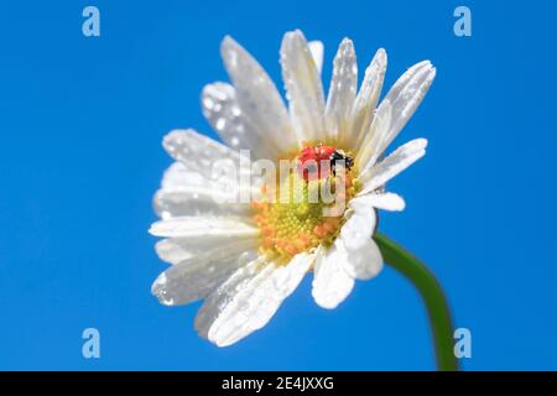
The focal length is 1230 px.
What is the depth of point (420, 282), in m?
0.125
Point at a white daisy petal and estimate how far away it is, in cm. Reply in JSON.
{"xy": [258, 98], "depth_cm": 15.0}
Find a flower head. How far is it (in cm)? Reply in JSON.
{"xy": [291, 202], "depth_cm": 15.1}
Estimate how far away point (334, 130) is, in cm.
14.7
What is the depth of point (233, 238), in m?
0.149
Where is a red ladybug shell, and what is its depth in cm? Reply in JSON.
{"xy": [315, 161], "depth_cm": 15.0}
